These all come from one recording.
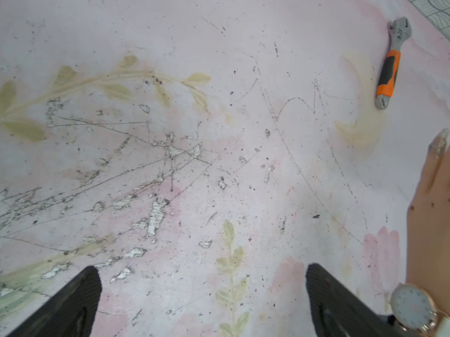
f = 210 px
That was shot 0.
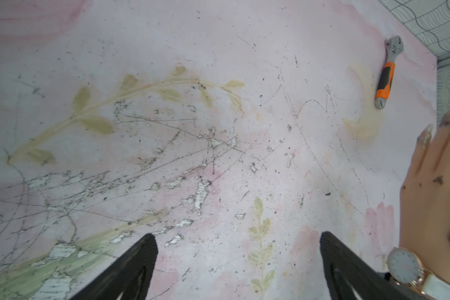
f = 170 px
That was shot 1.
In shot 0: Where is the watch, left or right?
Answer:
right
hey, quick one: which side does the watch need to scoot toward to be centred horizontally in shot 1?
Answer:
left
